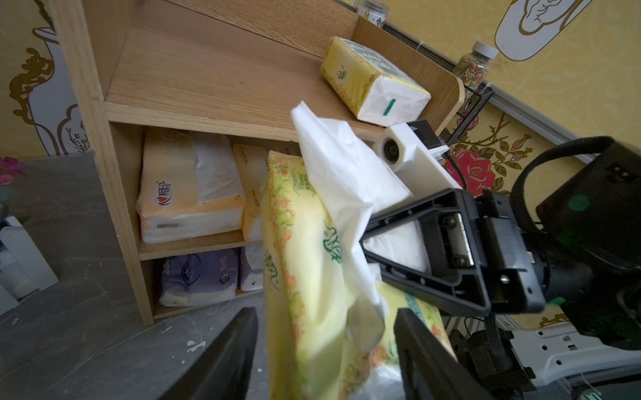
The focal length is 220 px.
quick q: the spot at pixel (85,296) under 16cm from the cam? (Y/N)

N

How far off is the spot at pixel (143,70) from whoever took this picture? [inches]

~6.3in

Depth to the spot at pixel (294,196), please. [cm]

~12.9cm

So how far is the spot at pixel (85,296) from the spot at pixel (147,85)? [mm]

~339mm

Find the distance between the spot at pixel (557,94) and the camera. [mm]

~473mm

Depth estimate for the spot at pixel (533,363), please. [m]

~0.291m

